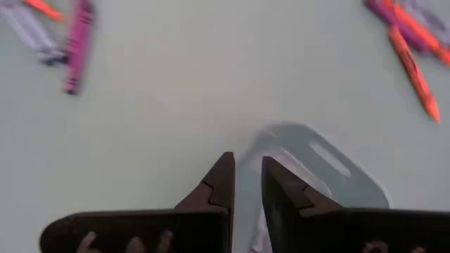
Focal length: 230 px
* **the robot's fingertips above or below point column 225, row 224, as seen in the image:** above
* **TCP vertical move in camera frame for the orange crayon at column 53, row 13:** up
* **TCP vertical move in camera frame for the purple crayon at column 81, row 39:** up
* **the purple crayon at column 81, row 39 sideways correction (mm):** left by 127
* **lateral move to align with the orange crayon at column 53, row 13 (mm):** left by 155
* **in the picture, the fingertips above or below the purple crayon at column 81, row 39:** below
